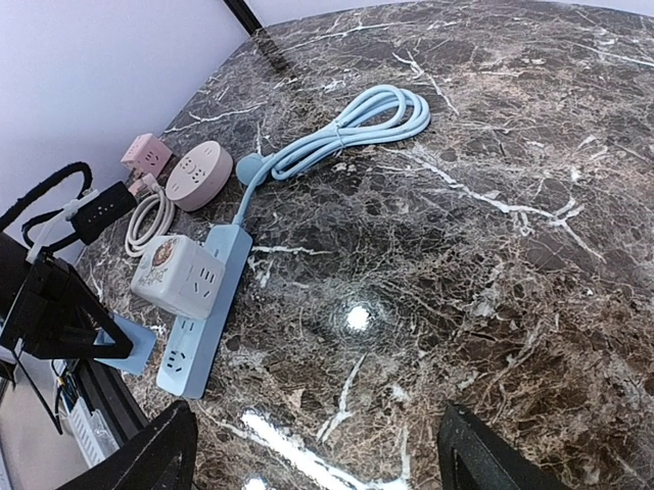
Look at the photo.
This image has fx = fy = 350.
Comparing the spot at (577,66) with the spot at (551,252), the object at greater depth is the spot at (577,66).
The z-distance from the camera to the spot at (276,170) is 14.7 inches.
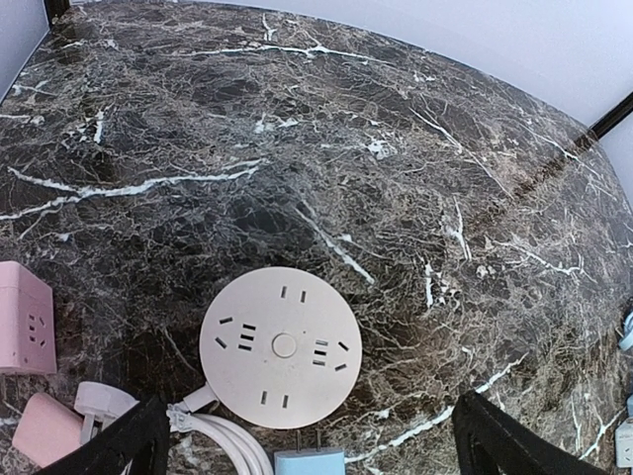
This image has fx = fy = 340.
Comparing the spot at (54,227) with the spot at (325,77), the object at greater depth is the spot at (325,77).
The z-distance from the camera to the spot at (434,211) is 12.3 inches.
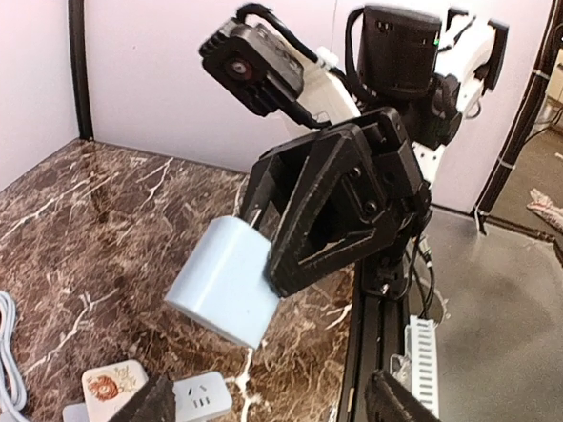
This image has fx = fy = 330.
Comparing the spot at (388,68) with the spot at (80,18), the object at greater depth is the spot at (80,18).
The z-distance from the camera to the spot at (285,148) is 7.5 inches.
